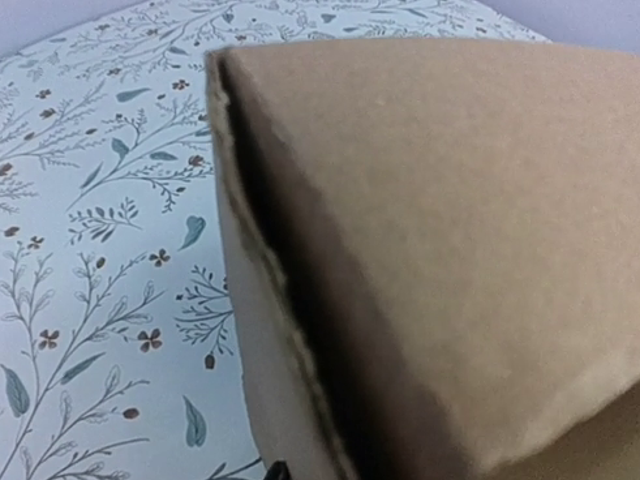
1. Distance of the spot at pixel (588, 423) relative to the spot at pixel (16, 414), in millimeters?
312
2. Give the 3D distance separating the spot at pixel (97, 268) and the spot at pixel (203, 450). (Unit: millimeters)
130
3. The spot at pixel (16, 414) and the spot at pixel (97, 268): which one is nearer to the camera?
spot at pixel (16, 414)
